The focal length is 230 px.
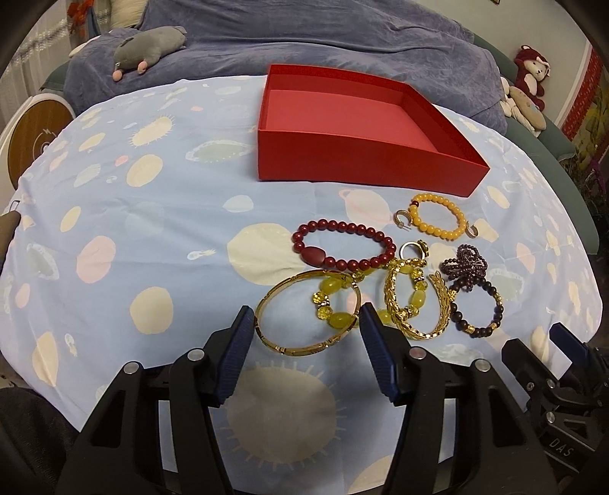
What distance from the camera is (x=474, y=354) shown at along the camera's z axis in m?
0.13

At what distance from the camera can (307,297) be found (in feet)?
0.47

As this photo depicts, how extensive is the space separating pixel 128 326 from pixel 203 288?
0.203ft

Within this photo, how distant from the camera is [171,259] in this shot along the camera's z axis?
0.15 meters

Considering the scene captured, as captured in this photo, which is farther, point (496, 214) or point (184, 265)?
point (496, 214)

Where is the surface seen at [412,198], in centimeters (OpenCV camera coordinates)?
(10.4, -4.8, 20.7)

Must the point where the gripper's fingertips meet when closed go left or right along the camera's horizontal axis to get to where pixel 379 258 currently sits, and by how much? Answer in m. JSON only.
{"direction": "right", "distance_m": 0.052}

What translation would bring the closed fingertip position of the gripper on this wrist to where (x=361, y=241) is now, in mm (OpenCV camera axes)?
(43, -39, 43)

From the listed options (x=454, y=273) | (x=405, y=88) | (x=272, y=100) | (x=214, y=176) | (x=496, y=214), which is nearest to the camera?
(x=454, y=273)

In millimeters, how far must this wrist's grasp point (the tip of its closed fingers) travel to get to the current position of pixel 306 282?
22

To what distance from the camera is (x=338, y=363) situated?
12.3 centimetres

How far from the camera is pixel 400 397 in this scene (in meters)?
0.06

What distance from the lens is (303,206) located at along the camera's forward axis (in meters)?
0.18

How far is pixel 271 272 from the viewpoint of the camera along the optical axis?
5.91 inches

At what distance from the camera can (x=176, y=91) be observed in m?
0.31

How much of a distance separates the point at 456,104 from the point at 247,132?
1.05 metres

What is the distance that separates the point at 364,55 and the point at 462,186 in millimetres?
1024

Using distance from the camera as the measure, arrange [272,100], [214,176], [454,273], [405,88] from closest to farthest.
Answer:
[454,273] < [214,176] < [272,100] < [405,88]

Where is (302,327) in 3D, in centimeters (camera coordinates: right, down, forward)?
(-0.1, 4.7, 13.3)

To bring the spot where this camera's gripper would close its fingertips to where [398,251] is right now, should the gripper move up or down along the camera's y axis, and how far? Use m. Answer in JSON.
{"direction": "up", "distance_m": 0.032}

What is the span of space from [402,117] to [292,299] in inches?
13.56

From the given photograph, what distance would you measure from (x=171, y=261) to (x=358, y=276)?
130 mm

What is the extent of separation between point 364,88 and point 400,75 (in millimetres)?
666

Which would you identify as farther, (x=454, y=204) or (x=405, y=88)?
(x=405, y=88)

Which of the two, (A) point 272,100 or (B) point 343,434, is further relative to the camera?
(A) point 272,100

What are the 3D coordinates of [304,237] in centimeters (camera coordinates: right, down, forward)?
(0.0, -0.7, 16.9)

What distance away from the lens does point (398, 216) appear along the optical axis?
19.3 centimetres
